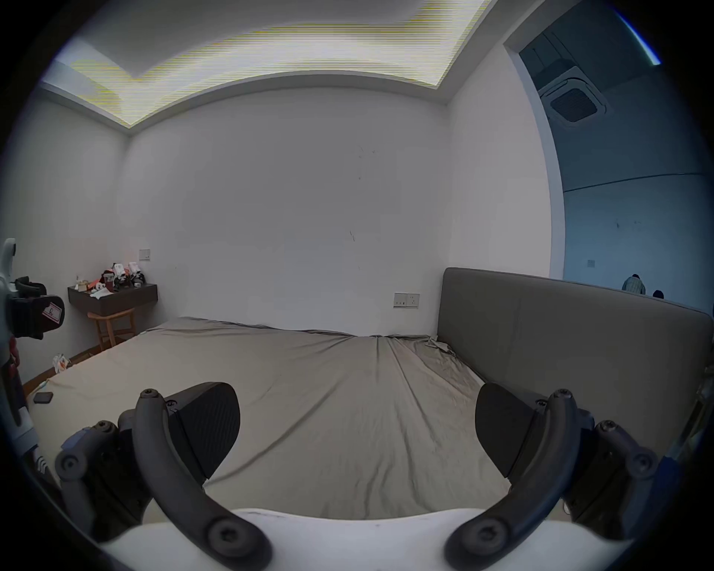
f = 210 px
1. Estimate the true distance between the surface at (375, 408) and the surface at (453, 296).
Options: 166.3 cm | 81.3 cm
81.3 cm
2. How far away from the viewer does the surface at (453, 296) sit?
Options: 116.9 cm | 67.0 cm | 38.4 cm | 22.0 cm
116.9 cm
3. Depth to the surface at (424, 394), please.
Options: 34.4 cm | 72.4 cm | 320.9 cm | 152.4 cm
72.4 cm
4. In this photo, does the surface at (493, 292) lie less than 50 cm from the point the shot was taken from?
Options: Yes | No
No
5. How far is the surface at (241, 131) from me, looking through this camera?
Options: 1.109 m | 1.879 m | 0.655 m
1.109 m
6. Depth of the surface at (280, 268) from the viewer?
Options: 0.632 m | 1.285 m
1.285 m
